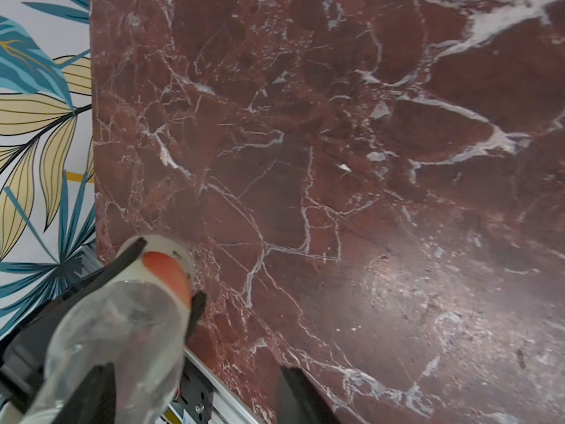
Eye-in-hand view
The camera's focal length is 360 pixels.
Operator: Need to know if the spot at (70, 50) is further from the camera than the spot at (199, 227). Return JSON.
Robot: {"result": true}
Operator: What's the length of the vector from the spot at (199, 227) to the spot at (70, 50), in cm? Return JSON.
Robot: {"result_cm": 41}
Operator: Which is at a greater distance from the camera, the spot at (410, 103) or the spot at (89, 330)? Return JSON.
Robot: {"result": "spot at (410, 103)"}
Operator: I want to know how far the spot at (126, 198) is from the camera. (in cm) Return JSON.
Robot: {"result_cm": 54}
Operator: Compute the depth of the spot at (453, 407) in camera coordinates. (in cm) Return JSON.
Robot: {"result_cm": 31}
Operator: Can you measure the spot at (126, 198) to the spot at (287, 337), in cm? Return JSON.
Robot: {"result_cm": 33}
Operator: Give me the depth of the spot at (287, 337). (in cm) Return JSON.
Robot: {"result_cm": 39}
